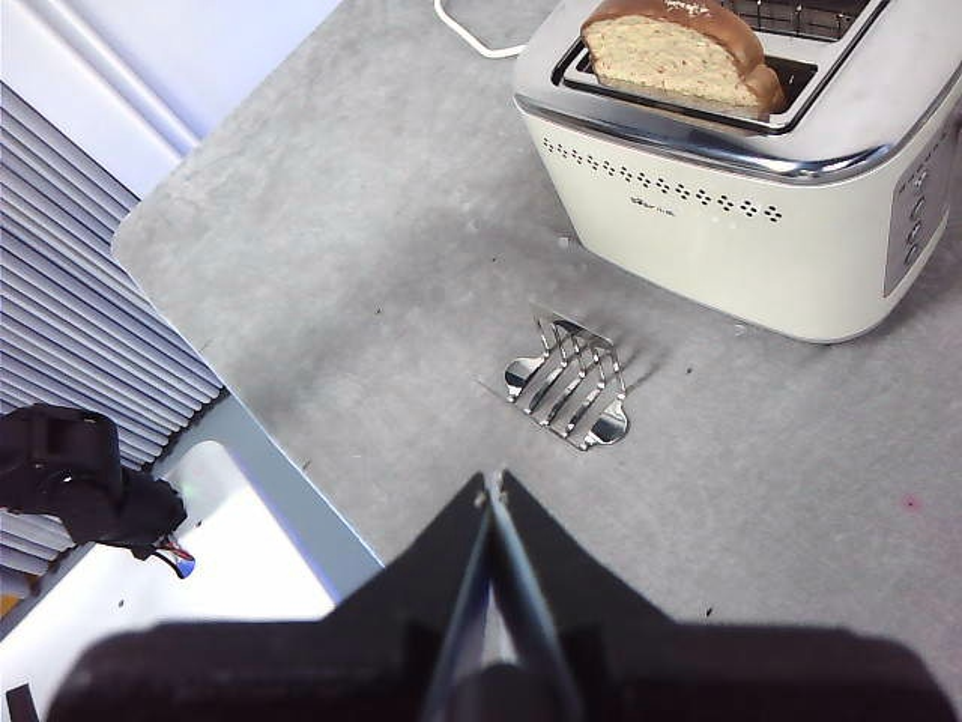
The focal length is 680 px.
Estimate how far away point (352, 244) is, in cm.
70.0
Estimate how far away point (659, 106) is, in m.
0.371
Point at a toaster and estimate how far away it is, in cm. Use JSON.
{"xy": [797, 221], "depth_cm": 34.8}
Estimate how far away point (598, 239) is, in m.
0.517
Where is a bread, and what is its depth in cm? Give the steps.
Pixel: (677, 48)
Endpoints: (582, 27), (766, 64)
Size in pixels = sqrt((766 - 582)**2 + (64 - 27)**2) = 188 px
Physical size ~ 10.0 cm
Depth = focal length * physical size / size in pixels = 680 * 10.0 / 188 = 36.2 cm
